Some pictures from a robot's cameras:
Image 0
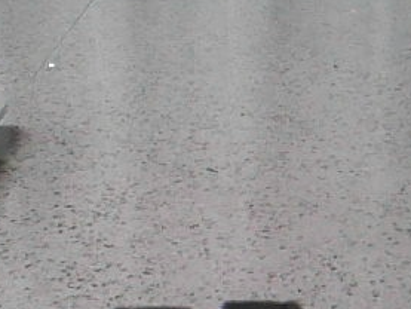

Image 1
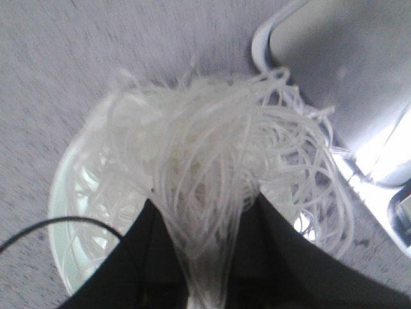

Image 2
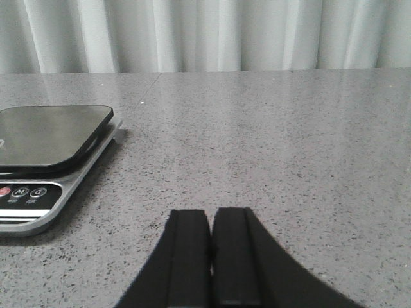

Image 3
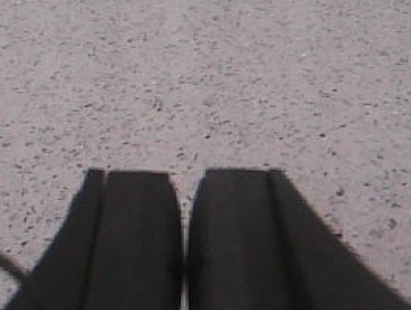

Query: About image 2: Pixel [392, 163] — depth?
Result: 312 millimetres
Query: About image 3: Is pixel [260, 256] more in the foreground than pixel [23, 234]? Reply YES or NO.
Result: YES
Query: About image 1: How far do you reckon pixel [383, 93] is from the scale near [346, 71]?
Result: 30 millimetres
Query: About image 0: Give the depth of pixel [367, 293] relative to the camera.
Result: 268 millimetres
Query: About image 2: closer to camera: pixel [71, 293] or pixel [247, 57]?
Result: Pixel [71, 293]
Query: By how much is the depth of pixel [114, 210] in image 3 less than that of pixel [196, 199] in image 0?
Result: 229 millimetres
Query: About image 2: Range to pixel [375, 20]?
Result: 625 millimetres
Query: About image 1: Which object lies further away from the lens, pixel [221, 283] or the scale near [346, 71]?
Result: The scale near [346, 71]
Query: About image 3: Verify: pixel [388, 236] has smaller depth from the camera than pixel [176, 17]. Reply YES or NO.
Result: YES
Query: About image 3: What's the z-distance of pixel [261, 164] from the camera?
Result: 263 millimetres
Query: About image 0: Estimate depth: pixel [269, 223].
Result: 312 millimetres
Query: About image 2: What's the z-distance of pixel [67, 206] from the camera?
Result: 267 millimetres
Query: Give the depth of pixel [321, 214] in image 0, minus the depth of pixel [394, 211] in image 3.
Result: 80 millimetres
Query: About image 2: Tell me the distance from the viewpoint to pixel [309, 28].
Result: 645 millimetres
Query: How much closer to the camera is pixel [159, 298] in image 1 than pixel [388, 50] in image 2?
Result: 587 millimetres
